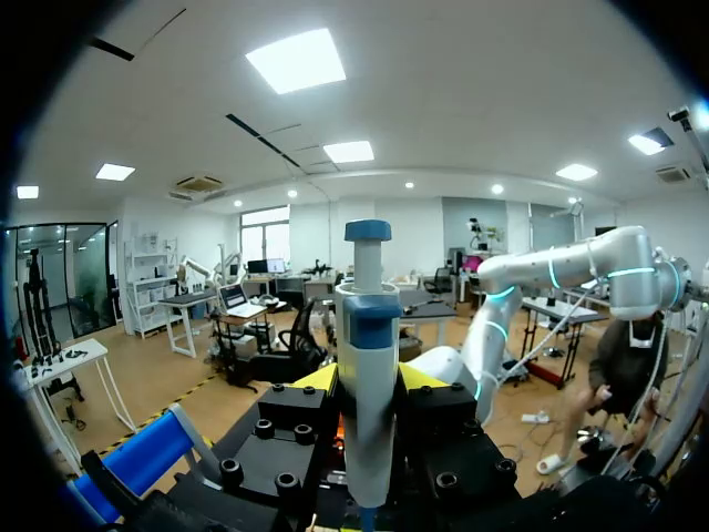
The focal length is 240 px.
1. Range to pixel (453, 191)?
4.58 m
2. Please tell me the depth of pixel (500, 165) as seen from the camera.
3.03 m
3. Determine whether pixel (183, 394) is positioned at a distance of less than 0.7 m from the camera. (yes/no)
no
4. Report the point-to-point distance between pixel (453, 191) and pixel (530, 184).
1.69 m
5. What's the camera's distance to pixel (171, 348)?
2.46 m
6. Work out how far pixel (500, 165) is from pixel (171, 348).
5.80 m
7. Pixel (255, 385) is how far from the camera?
1.99 m
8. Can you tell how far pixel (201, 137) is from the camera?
1.76 m
